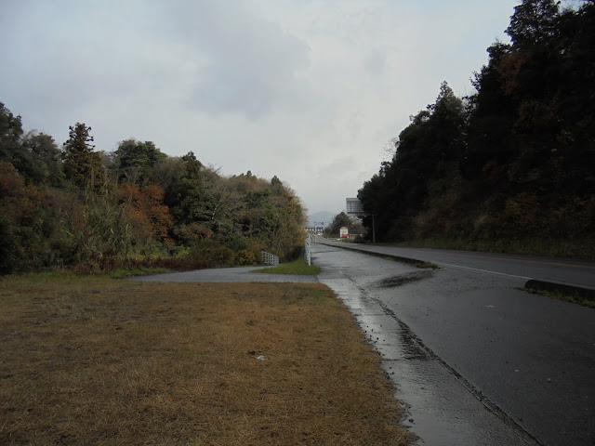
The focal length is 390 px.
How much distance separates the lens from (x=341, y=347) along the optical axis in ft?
17.5

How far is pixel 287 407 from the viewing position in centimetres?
335

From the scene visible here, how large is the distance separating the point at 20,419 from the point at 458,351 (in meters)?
5.04

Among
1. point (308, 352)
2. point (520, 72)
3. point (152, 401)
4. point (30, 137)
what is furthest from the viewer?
point (30, 137)

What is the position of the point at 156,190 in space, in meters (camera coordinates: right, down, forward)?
(-16.04, -3.65, 44.06)

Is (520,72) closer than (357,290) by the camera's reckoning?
No

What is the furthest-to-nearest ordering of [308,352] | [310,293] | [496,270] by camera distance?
[496,270] → [310,293] → [308,352]

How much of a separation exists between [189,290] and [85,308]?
11.4 feet

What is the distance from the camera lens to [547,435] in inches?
121

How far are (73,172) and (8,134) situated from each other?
9.75 metres

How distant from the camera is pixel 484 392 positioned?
3.97 m

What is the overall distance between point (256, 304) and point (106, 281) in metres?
8.26

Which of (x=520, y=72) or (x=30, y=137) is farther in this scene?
(x=30, y=137)

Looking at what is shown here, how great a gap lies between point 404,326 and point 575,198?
1947 cm

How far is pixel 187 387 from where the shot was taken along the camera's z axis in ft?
11.8

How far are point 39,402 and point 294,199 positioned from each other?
76406mm

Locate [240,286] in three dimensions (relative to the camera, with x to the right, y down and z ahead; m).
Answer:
(-1.79, 1.99, 12.09)

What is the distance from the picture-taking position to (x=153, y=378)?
3811 mm

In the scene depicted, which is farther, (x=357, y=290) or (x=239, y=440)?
(x=357, y=290)

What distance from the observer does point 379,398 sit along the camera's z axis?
3680mm

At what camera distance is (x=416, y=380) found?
14.2 feet

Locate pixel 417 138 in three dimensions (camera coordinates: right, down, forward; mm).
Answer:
(16818, -11753, 54031)

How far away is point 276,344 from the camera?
5262 mm
